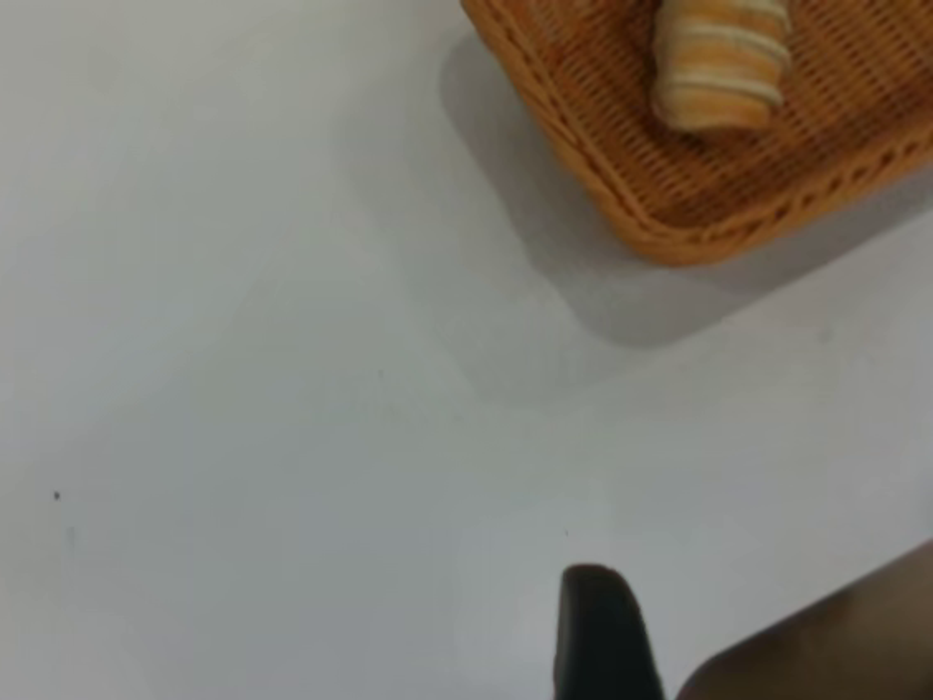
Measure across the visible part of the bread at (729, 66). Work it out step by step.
Actual span ≈ 5.8 cm
Edge pixels: (658, 66), (788, 66)
Span in the image = 788 - 658 = 130 px
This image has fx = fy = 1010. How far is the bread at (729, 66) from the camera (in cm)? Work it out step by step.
Distance = focal length × actual span / span in the image = 1010 × 5.8 / 130 = 45.1 cm
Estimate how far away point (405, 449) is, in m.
0.471
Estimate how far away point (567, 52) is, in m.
0.520
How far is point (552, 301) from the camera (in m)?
0.490
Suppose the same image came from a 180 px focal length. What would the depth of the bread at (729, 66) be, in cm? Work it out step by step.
Distance = focal length × actual span / span in the image = 180 × 5.8 / 130 = 8.0 cm
